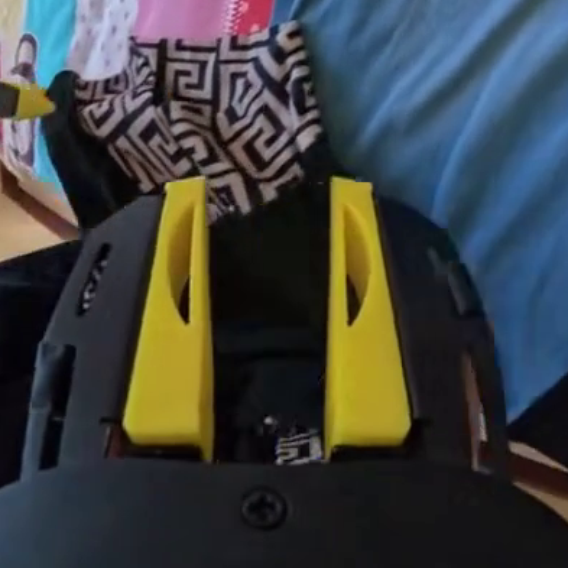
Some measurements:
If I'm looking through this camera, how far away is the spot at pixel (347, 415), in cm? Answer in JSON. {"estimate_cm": 6.9}
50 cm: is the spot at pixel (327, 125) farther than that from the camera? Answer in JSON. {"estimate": false}
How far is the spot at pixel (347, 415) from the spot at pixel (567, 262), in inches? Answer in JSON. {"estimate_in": 7.1}
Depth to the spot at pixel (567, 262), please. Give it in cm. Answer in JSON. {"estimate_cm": 18.4}
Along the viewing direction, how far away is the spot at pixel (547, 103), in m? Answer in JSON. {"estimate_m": 0.160}
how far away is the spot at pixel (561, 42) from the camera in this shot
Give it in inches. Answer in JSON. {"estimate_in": 5.7}
